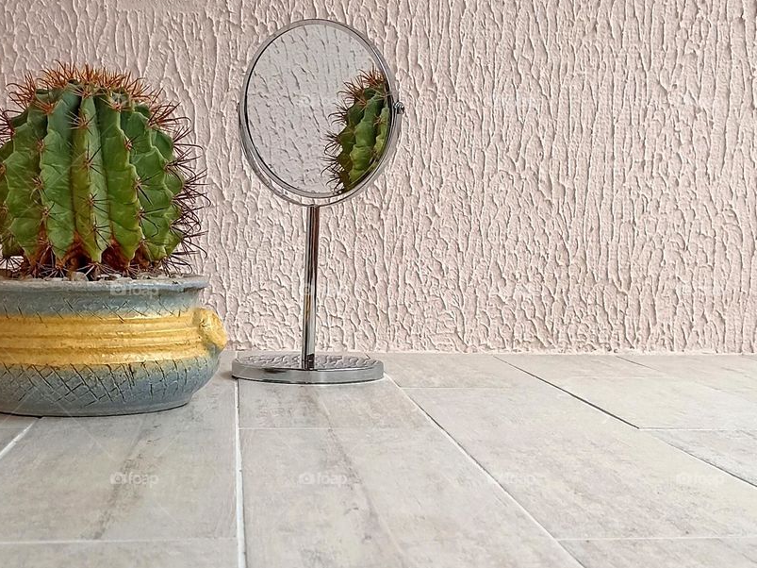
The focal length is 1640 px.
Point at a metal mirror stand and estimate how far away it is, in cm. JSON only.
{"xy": [312, 247], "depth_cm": 150.9}
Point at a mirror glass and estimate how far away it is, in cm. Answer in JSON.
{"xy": [317, 111], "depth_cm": 151.2}
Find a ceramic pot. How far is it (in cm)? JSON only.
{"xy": [84, 344], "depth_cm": 122.6}
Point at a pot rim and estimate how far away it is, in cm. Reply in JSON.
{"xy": [82, 283], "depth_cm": 123.1}
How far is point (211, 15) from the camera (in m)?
1.621
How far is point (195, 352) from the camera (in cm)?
127.3
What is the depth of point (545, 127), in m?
1.652
